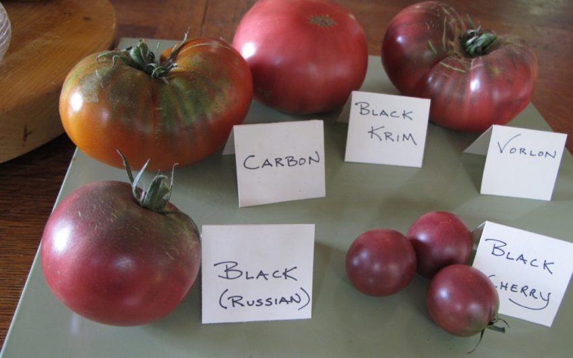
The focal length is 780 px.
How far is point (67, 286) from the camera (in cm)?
34.0
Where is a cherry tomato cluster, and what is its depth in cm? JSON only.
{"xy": [432, 262], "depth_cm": 39.5}
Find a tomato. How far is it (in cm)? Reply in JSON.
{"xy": [156, 102], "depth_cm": 40.7}
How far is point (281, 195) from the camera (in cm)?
44.3
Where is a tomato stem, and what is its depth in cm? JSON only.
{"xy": [145, 58], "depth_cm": 41.6}
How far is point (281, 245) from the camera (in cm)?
38.5
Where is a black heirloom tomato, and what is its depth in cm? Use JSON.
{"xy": [120, 253], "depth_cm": 33.6}
